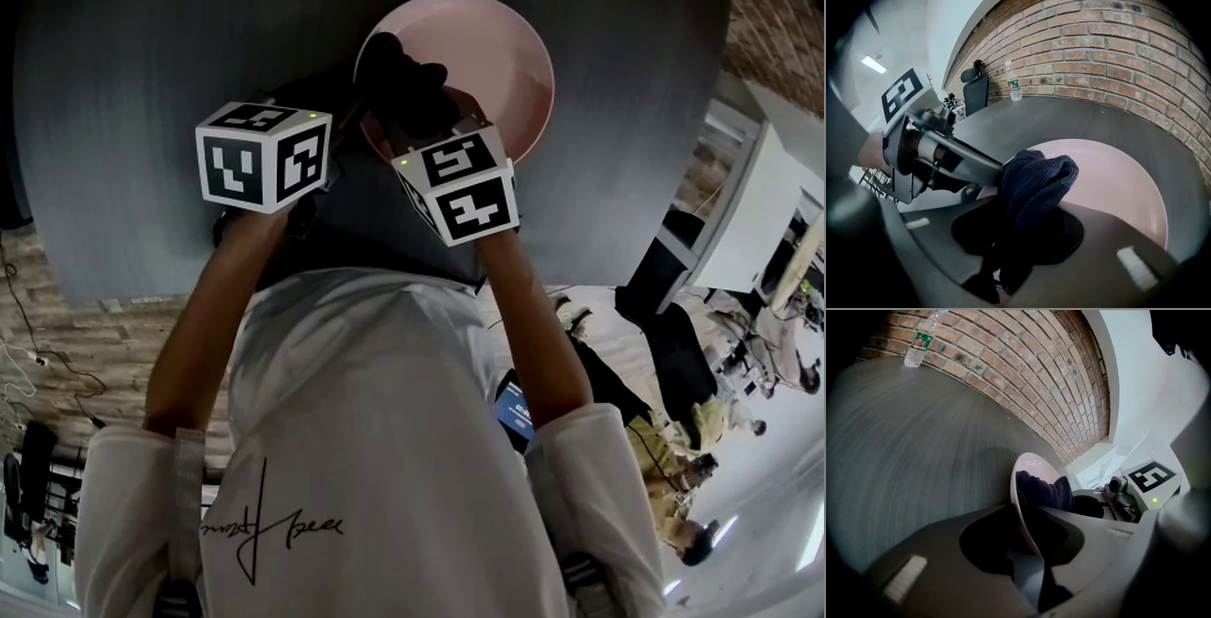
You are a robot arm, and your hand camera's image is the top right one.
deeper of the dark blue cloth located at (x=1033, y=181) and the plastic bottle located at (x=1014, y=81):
plastic bottle
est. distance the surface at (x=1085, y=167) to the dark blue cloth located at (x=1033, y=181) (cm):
10
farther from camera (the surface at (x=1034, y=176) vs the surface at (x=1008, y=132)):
surface at (x=1008, y=132)
